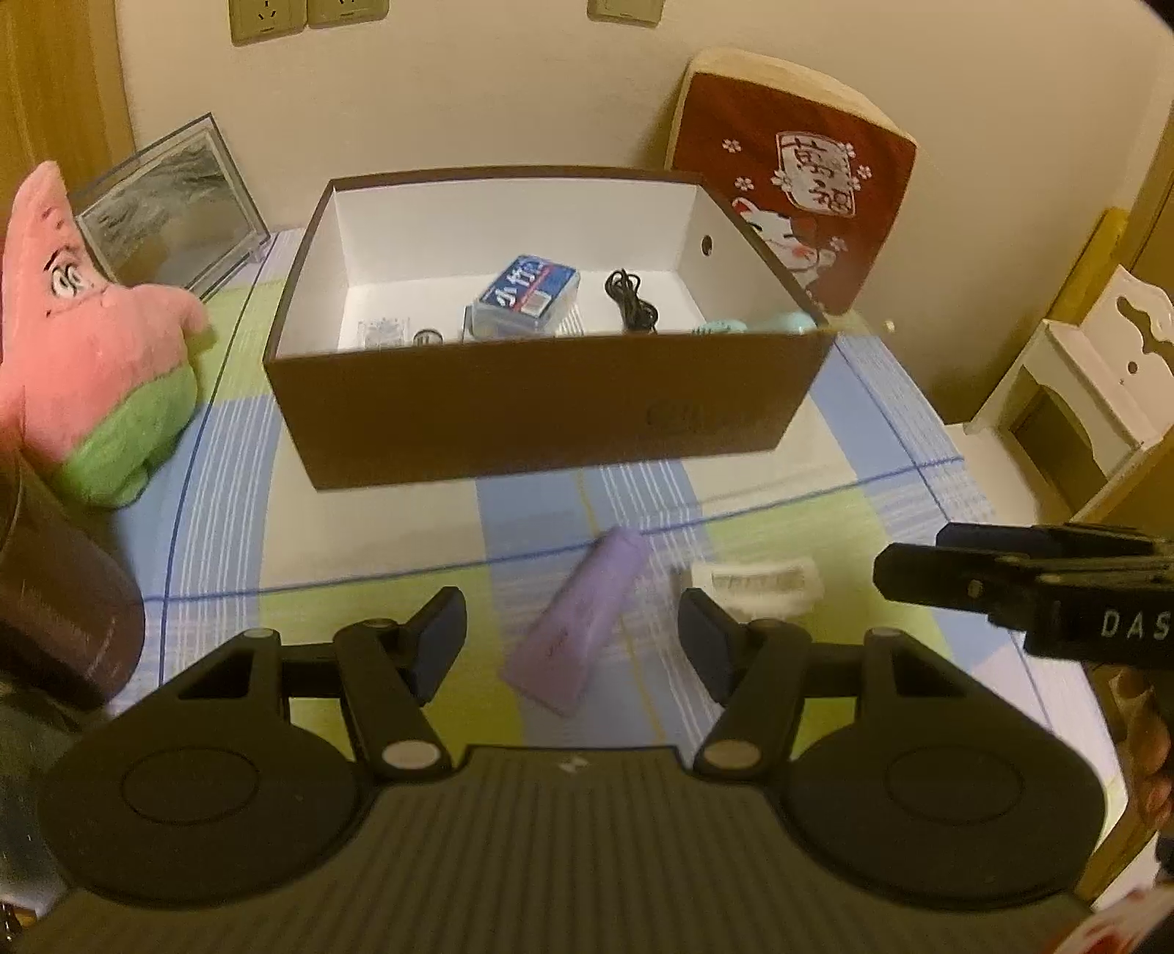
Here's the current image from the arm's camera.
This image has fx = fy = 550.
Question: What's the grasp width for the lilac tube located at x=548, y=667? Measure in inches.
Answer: I'd put it at 1.5 in.

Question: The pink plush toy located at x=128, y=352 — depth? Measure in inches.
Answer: I'd estimate 10.2 in.

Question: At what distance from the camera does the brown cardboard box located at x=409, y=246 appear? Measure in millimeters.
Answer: 463 mm.

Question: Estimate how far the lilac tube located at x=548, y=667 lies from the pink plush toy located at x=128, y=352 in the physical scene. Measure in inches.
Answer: I'd say 12.9 in.

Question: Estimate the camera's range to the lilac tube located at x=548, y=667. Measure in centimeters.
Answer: It's about 28.3 cm away.

